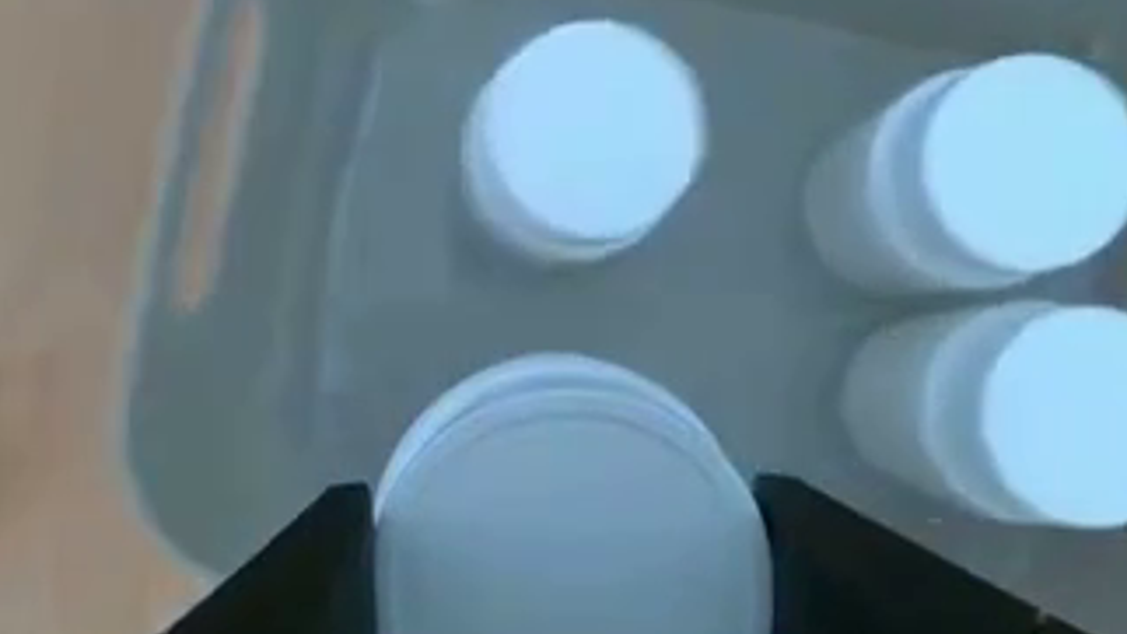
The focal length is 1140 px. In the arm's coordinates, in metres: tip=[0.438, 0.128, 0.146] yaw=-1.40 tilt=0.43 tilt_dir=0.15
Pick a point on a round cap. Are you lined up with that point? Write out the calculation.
Round cap: pixel (568, 520)
Where the gripper would land: (551, 517)
Gap right in the picture ≈ 0.001 m
Gap up in the picture ≈ 0.000 m
Picture right, in the arm's axes = (cos(yaw), sin(yaw)) = (cos(-1.40), sin(-1.40)) = (0.170, -0.985)
Picture up, in the arm's axes = (-sin(yaw), cos(yaw)) = (0.985, 0.170)
Move = gap right × picture right + gap up × picture up = 0.001 × (0.170, -0.985) + 0.000 × (0.985, 0.170) = (0.000, -0.001) m
New position = tip + move = (0.438, 0.128) + (0.000, -0.001) = (0.438, 0.127) m
Distance to move = √(0.000² + (-0.001)²) = 0.001 m
Lined up (within 0.02 m)? 0.001 < 0.02, so yes
